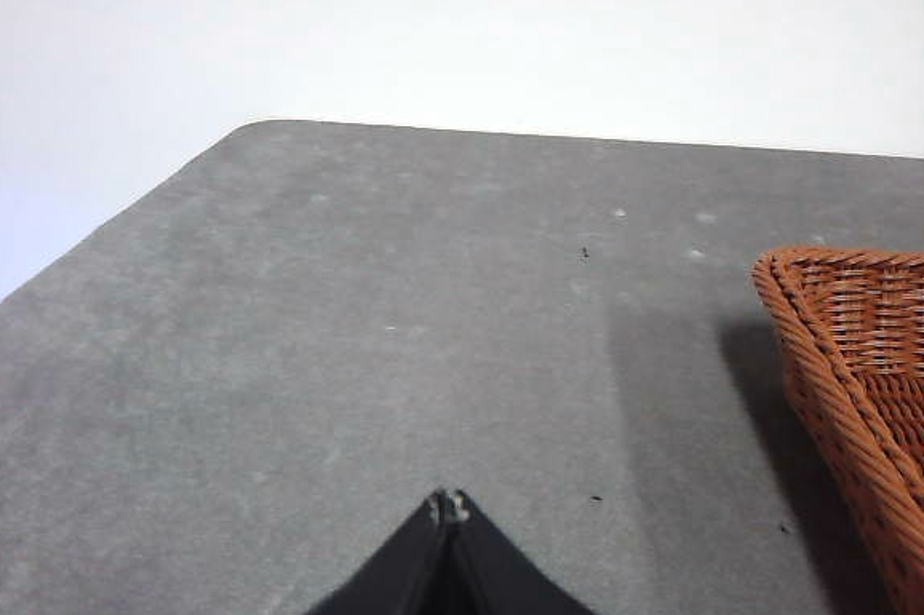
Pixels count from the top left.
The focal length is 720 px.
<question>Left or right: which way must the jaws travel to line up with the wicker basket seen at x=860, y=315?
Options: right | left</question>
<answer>right</answer>
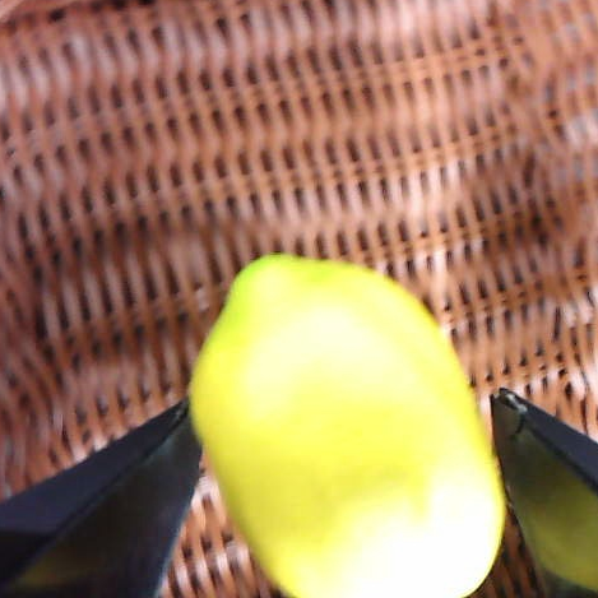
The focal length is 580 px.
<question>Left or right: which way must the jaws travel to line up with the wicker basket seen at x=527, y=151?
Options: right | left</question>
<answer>right</answer>
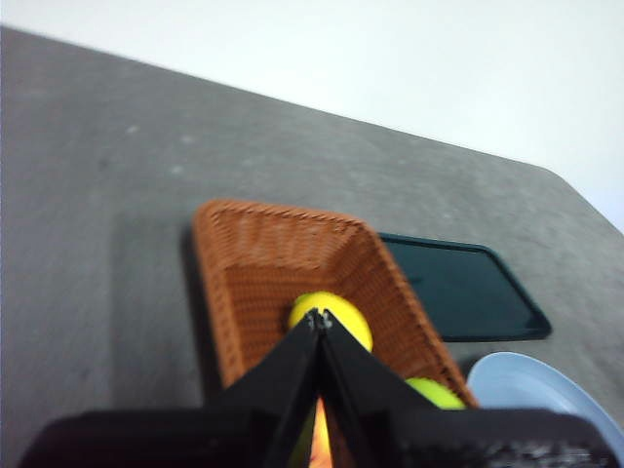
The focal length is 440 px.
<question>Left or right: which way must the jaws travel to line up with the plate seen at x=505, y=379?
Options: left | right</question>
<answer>right</answer>
